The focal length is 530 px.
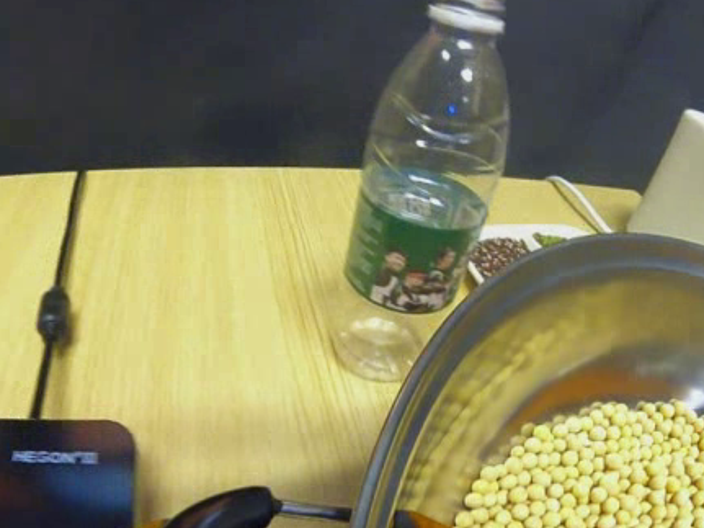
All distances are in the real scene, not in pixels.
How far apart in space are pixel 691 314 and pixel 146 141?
0.488 meters

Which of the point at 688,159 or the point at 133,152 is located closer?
the point at 688,159

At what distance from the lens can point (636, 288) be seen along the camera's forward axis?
0.197 metres

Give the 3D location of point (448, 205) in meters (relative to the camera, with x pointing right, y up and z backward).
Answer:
(0.043, 0.029, -0.226)

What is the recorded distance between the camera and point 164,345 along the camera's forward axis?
28.8 centimetres

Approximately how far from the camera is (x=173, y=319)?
307 millimetres

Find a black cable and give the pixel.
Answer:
[56, 306]

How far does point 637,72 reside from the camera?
0.538 metres

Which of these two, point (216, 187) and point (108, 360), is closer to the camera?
point (108, 360)

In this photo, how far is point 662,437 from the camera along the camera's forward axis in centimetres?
19.6

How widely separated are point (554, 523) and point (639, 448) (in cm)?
6.1

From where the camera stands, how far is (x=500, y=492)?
0.177 metres

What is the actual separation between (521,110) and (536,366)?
44.6cm

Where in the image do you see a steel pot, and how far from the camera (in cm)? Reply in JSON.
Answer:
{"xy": [663, 322], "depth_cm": 20.7}

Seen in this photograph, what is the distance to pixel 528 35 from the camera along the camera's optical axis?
0.489 metres

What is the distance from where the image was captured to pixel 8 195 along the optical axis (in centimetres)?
40.2

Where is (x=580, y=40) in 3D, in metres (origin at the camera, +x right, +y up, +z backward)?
(0.268, 0.284, -0.500)

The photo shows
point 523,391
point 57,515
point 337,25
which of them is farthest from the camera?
point 337,25

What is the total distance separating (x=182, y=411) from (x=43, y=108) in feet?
1.258

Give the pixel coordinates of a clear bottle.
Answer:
[427, 175]
